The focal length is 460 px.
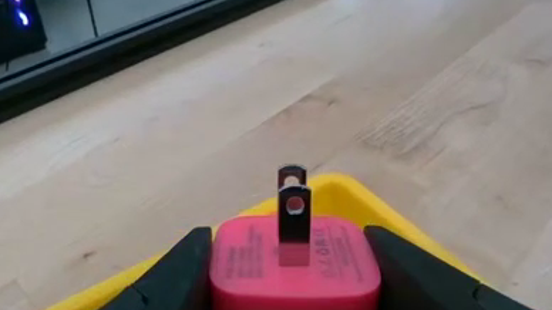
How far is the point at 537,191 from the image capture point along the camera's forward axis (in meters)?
0.22

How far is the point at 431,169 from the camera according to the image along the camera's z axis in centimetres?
23.0

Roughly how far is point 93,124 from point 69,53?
6.1 cm

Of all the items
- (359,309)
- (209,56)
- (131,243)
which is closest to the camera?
(359,309)

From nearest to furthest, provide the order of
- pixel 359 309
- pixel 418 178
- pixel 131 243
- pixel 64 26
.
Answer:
pixel 359 309 → pixel 131 243 → pixel 418 178 → pixel 64 26

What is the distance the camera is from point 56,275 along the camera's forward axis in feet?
0.58

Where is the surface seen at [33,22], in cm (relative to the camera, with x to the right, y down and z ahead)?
(-115.5, -63.3, 211.5)

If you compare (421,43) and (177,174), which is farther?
(421,43)

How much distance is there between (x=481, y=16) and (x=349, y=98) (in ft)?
0.56

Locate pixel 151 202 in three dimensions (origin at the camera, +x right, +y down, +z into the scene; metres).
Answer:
(-0.058, 0.022, 0.209)

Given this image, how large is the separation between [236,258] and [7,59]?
239.9 centimetres

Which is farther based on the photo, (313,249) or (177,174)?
(177,174)

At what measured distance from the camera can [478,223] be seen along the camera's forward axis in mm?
202

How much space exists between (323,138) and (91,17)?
2.44 m

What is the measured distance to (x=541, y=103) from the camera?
10.92 inches

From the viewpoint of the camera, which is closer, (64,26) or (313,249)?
(313,249)

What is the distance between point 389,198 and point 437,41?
17.3 centimetres

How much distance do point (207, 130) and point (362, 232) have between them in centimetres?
16.5

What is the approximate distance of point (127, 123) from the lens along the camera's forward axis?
0.853 ft

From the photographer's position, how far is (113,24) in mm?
2308

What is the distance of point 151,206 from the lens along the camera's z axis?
0.21 meters

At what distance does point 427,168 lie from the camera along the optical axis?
9.09 inches

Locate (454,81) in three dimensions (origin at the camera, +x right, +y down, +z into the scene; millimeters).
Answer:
(111, -46, 296)
